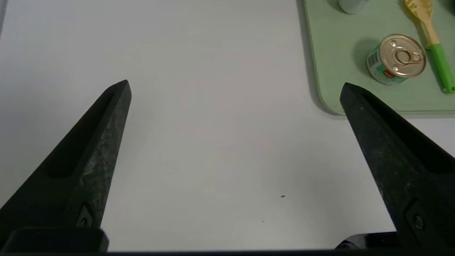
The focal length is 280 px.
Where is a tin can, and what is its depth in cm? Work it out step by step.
Pixel: (397, 57)
Edges: (377, 80), (416, 41)
Span in the image = √((416 − 377)² + (80 − 41)²) = 55 px
Real span ≈ 7.4 cm
Distance from the camera = focal length × real span / span in the image = 280 × 7.4 / 55 = 37.7 cm
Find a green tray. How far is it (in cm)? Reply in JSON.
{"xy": [346, 35], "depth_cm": 42.3}
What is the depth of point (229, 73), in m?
0.389
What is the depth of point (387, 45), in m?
0.382
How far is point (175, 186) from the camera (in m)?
0.338
